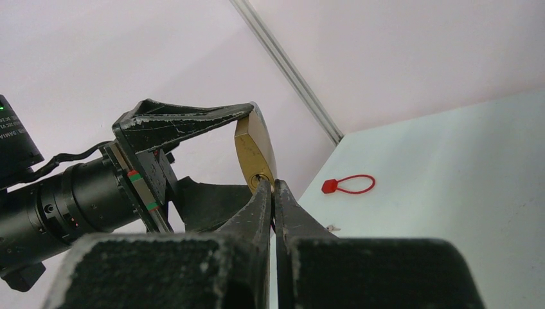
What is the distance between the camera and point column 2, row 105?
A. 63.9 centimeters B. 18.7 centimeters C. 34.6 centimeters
B

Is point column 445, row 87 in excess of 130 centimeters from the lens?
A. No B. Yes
A

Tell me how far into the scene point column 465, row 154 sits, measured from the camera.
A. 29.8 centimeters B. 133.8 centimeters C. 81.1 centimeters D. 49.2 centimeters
D

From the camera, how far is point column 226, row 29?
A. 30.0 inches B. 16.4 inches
A

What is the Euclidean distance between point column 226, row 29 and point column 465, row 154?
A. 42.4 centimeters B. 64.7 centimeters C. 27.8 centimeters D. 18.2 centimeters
B

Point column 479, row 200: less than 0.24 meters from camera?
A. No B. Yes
A

